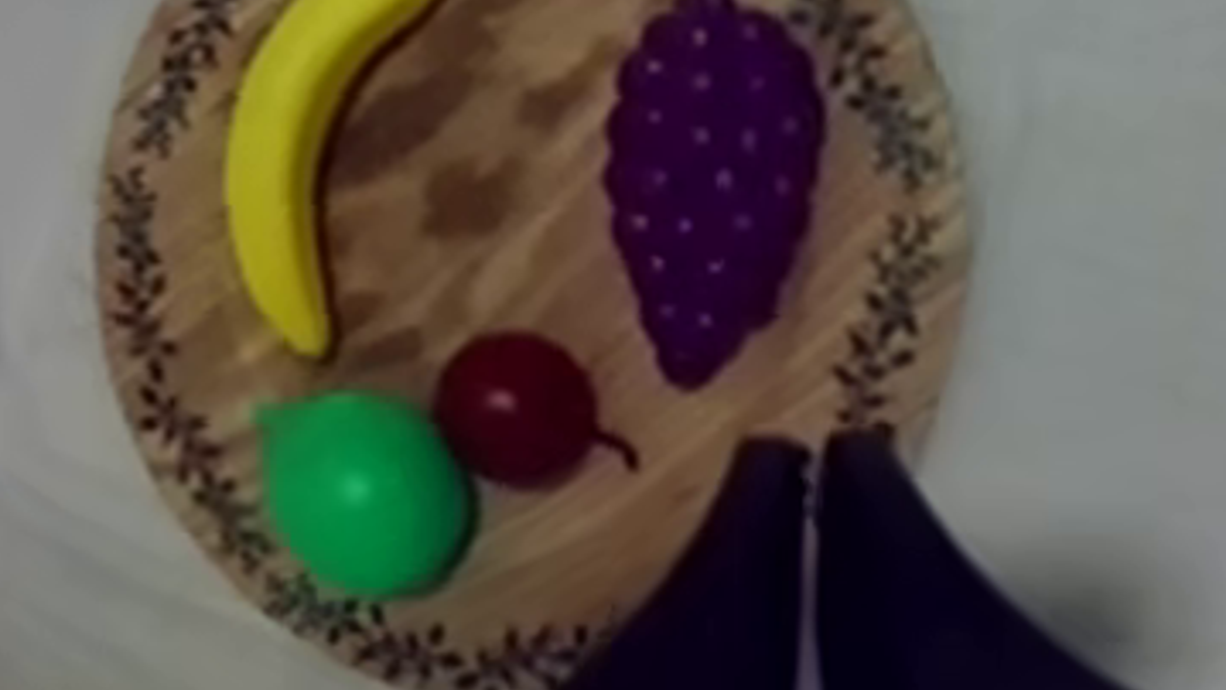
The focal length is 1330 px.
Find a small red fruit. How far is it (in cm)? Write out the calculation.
Position in the image: (517, 408)
Endpoints: (475, 338), (559, 479)
Apparent size = √((559 - 475)² + (479 - 338)²) = 164 px
Physical size ≈ 5.3 cm
Distance = focal length · physical size / apparent size = 1330 · 5.3 / 164 = 43.0 cm
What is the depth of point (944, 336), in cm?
42.1
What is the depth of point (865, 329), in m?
0.428
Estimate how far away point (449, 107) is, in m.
0.464
